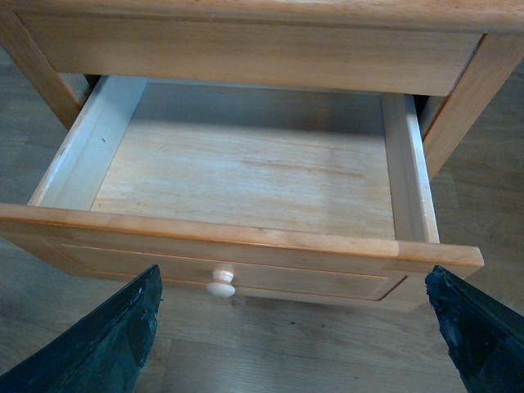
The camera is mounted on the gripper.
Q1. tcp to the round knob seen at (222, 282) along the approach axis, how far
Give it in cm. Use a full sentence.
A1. Moving straight along its axis, the tool tip reaches the level of the round knob seen at (222, 282) after 12.0 centimeters.

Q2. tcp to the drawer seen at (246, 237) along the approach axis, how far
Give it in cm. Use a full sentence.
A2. Moving straight along its axis, the tool tip reaches the level of the drawer seen at (246, 237) after 9.9 centimeters.

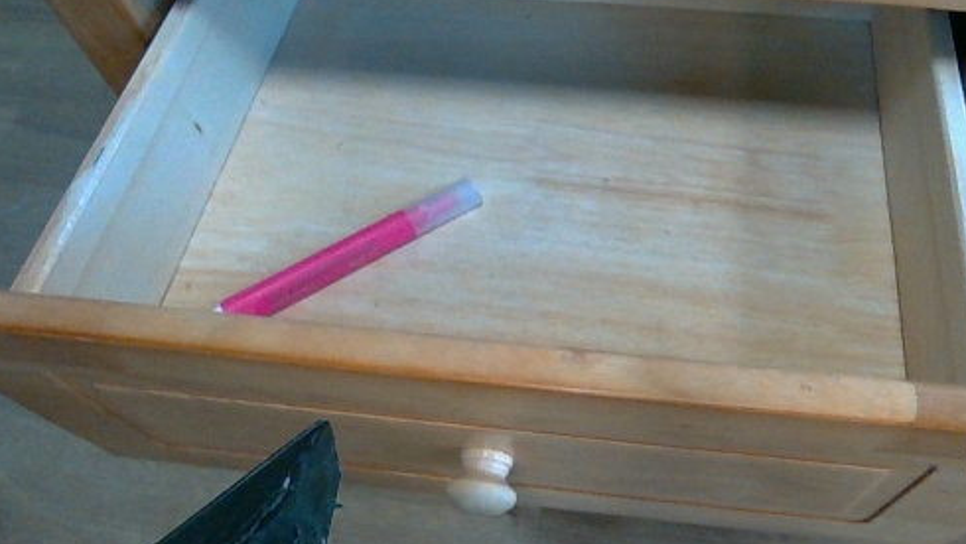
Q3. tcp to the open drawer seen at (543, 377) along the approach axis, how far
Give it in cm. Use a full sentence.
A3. Moving straight along its axis, the tool tip reaches the level of the open drawer seen at (543, 377) after 9.5 centimeters.

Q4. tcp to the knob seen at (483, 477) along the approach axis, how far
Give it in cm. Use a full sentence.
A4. Moving straight along its axis, the tool tip reaches the level of the knob seen at (483, 477) after 12.0 centimeters.

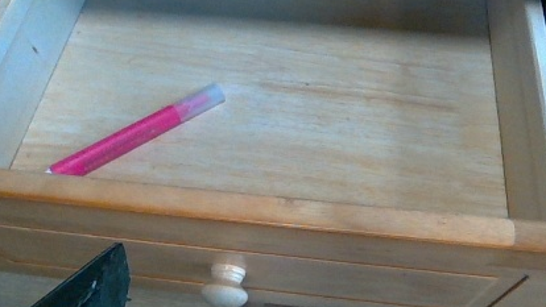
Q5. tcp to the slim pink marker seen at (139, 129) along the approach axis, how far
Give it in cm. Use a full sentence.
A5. Moving straight along its axis, the tool tip reaches the level of the slim pink marker seen at (139, 129) after 23.3 centimeters.

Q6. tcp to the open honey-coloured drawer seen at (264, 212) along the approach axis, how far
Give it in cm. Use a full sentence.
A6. Moving straight along its axis, the tool tip reaches the level of the open honey-coloured drawer seen at (264, 212) after 9.5 centimeters.

